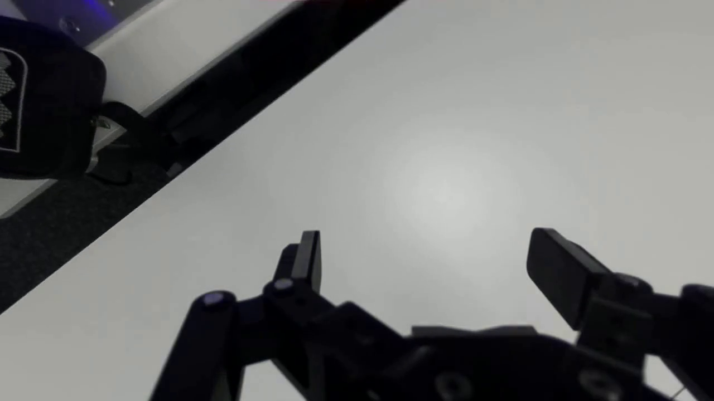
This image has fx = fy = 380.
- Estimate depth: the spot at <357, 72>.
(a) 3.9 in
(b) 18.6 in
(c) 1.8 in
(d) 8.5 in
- b
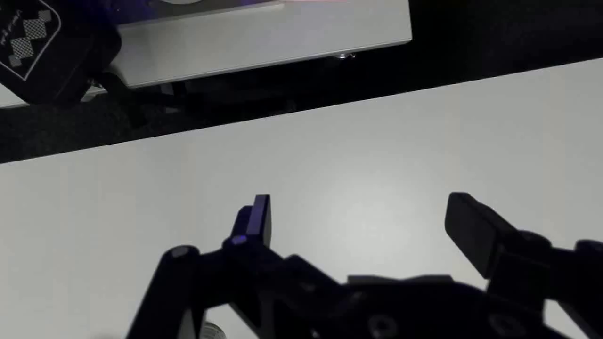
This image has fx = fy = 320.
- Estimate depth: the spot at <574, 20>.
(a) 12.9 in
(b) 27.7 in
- b
